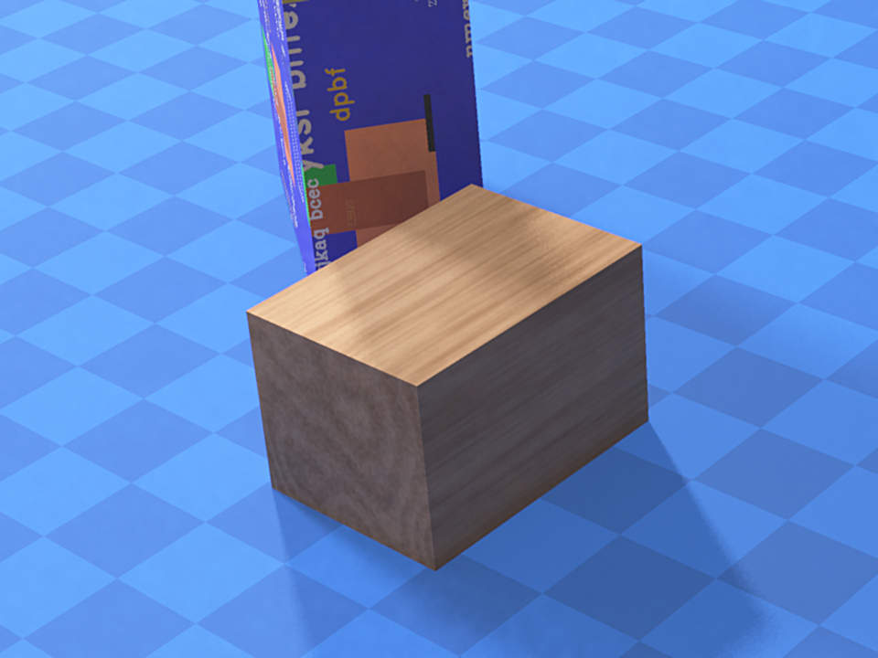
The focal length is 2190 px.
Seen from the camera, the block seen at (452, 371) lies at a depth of 39.0 cm.
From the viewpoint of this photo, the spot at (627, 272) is 42.1 cm away.
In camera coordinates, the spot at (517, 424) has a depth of 41.0 cm.
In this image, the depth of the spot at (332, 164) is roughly 45.5 cm.
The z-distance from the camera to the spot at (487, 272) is 41.7 cm.
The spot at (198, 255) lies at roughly 51.8 cm from the camera.
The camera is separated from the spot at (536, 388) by 41.1 cm.
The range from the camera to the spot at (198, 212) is 53.7 cm.
